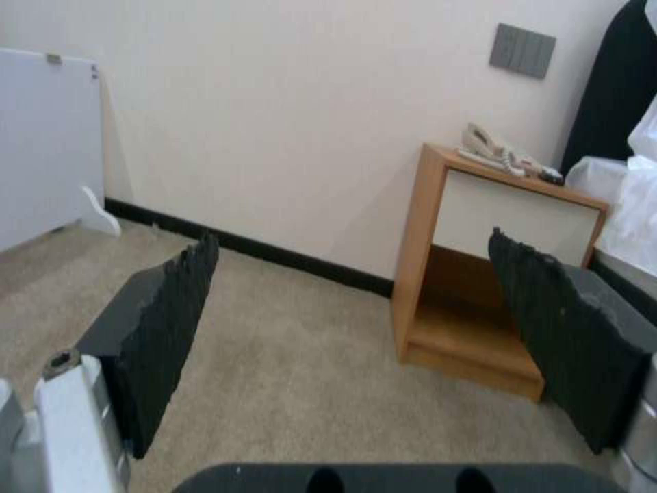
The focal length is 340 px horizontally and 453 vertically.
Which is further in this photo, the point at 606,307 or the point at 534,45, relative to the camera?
the point at 534,45

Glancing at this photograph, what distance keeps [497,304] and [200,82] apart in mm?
1144

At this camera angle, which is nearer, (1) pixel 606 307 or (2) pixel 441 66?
(1) pixel 606 307

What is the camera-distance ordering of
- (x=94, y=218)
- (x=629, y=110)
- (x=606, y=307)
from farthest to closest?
(x=94, y=218) > (x=629, y=110) > (x=606, y=307)

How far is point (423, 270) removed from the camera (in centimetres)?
87.1

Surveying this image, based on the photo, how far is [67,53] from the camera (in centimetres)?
114.7

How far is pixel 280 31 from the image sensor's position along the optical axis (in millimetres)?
1052

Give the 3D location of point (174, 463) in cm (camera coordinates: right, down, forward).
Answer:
(-27.2, 28.5, 58.1)

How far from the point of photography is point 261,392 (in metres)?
0.754

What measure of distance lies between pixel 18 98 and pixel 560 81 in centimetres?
154.8

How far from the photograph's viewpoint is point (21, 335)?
0.719m

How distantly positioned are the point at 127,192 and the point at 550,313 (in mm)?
1429

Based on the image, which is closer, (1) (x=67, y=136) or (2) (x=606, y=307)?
(2) (x=606, y=307)

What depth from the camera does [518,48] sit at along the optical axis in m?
1.000

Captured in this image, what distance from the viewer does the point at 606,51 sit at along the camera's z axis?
0.909 meters

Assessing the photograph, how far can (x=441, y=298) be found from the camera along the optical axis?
112.0cm

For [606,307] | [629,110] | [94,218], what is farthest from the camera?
[94,218]

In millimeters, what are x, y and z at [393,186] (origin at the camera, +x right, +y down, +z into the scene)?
(215, -153, 1132)

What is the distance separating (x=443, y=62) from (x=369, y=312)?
2.084ft

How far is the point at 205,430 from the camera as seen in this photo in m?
0.645

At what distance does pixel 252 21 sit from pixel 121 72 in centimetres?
48.7

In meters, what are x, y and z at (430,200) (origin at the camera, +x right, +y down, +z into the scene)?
(0.260, -0.089, 0.865)

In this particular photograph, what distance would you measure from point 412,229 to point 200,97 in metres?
0.777
